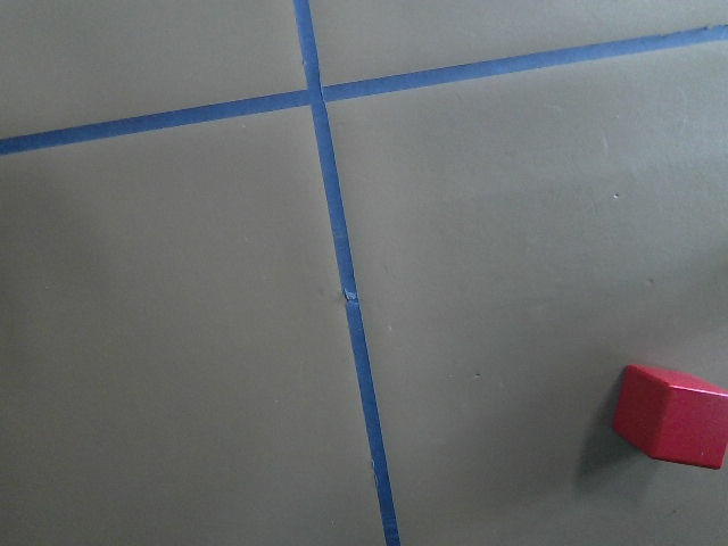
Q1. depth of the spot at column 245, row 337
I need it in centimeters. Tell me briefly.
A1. That's 35.7 centimeters.

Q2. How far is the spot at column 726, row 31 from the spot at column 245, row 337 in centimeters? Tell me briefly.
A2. My estimate is 38.4 centimeters.

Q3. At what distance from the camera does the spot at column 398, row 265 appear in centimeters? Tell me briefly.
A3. Estimated at 35.8 centimeters.

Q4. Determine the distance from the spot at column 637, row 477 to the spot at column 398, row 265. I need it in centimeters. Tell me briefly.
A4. ~23.2 centimeters

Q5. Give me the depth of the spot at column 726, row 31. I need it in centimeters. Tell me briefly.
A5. I'd say 35.2 centimeters.

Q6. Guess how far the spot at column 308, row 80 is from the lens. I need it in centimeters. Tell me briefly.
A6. I'd estimate 34.3 centimeters.

